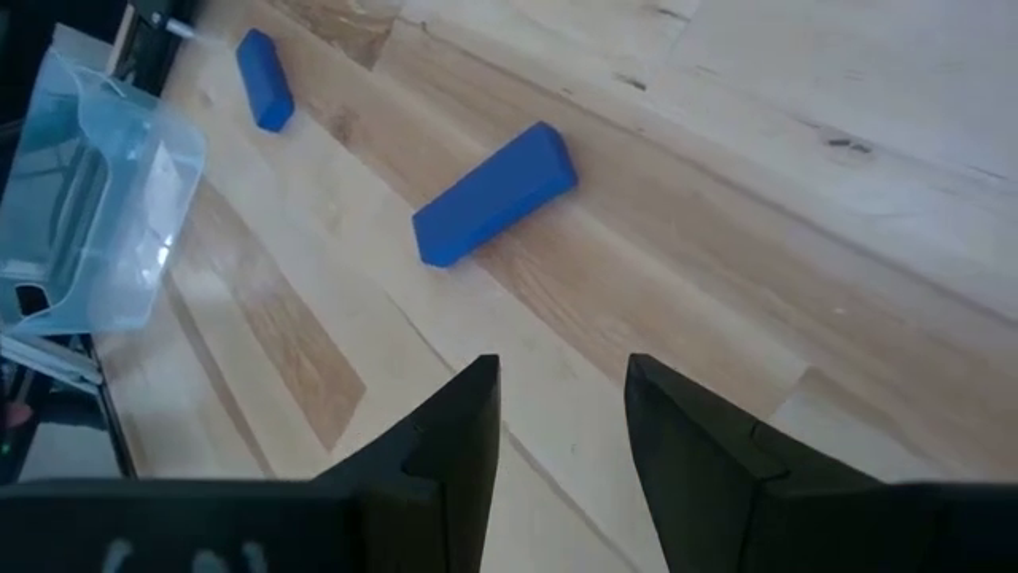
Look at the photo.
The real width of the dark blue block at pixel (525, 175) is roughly 0.027 meters.
